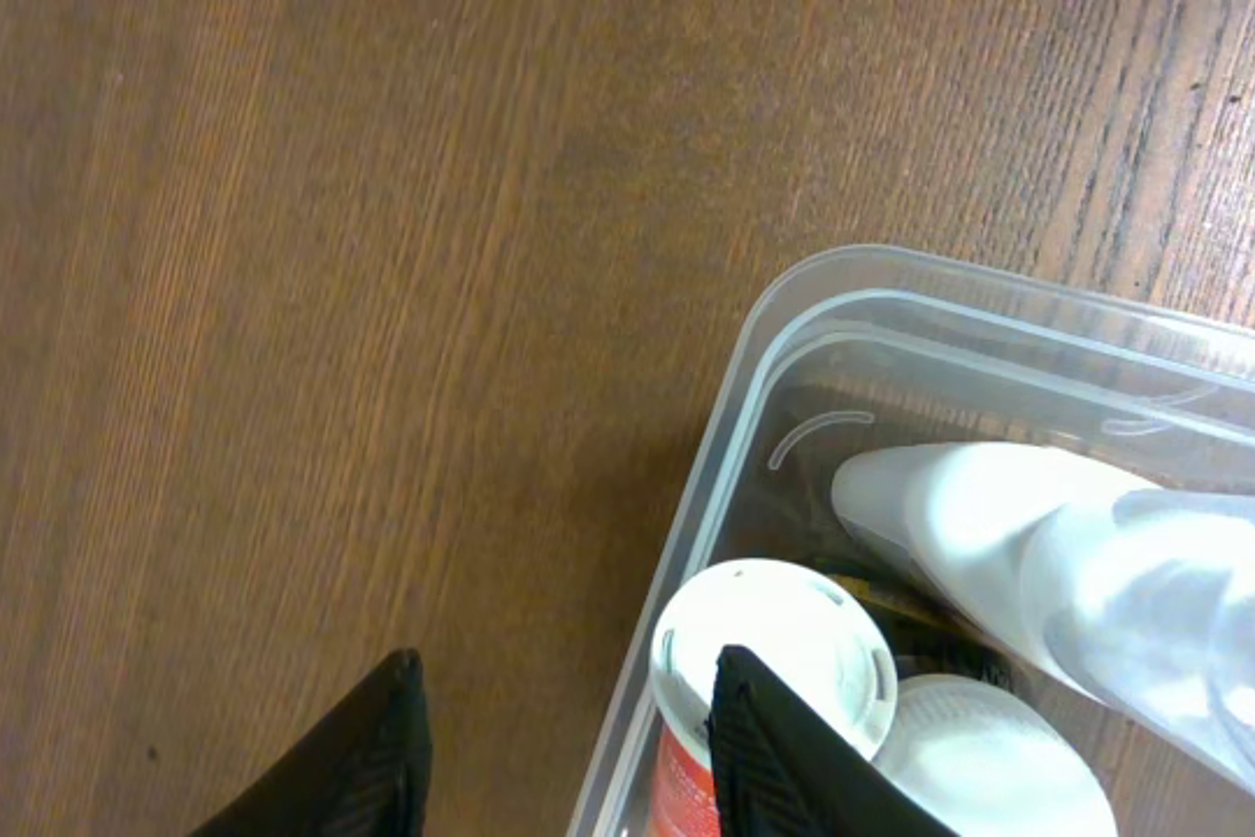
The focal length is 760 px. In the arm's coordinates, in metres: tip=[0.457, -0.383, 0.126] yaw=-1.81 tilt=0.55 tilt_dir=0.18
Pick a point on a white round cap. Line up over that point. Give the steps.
White round cap: pixel (756, 603)
Spot straight below the gripper: (619, 626)
Offset right in the image ≈ 0.023 m
Offset up in the image ≈ 0.008 m
Image right, in the arm's axes = (cos(yaw), sin(yaw)) = (cos(-1.81), sin(-1.81)) = (-0.237, -0.972)
Image up, in the arm's axes = (-sin(yaw), cos(yaw)) = (0.972, -0.237)
Move = offset right × image right + offset up × image up = 0.023 × (-0.237, -0.972) + 0.008 × (0.972, -0.237) = (0.002, -0.024) m
New position = tip + move = (0.457, -0.383) + (0.002, -0.024) = (0.459, -0.407) m
Length of the move = √(0.002² + (-0.024)²) = 0.024 m
Lined up before the move (within 0.02 m)? 0.024 ≥ 0.02, so no
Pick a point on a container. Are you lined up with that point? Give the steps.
Container: pixel (933, 380)
Spot straight below the gripper: (619, 626)
Offset right in the image ≈ 0.070 m
Offset up in the image ≈ 0.051 m
Image right, in the arm's axes = (cos(yaw), sin(yaw)) = (cos(-1.81), sin(-1.81)) = (-0.237, -0.972)
Image up, in the arm's axes = (-sin(yaw), cos(yaw)) = (0.972, -0.237)
Move = offset right × image right + offset up × image up = 0.070 × (-0.237, -0.972) + 0.051 × (0.972, -0.237) = (0.033, -0.080) m
New position = tip + move = (0.457, -0.383) + (0.033, -0.080) = (0.490, -0.463) m
Length of the move = √(0.033² + (-0.080)²) = 0.087 m
Lined up (within 0.02 m)? 0.087 ≥ 0.02, so no
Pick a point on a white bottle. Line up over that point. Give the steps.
White bottle: pixel (942, 503)
Spot straight below the gripper: (619, 626)
Offset right in the image ≈ 0.051 m
Offset up in the image ≈ 0.023 m
Image right, in the arm's axes = (cos(yaw), sin(yaw)) = (cos(-1.81), sin(-1.81)) = (-0.237, -0.972)
Image up, in the arm's axes = (-sin(yaw), cos(yaw)) = (0.972, -0.237)
Move = offset right × image right + offset up × image up = 0.051 × (-0.237, -0.972) + 0.023 × (0.972, -0.237) = (0.010, -0.055) m
New position = tip + move = (0.457, -0.383) + (0.010, -0.055) = (0.467, -0.438) m
Length of the move = √(0.010² + (-0.055)²) = 0.056 m
Lined up before the move (within 0.02 m)? 0.056 ≥ 0.02, so no
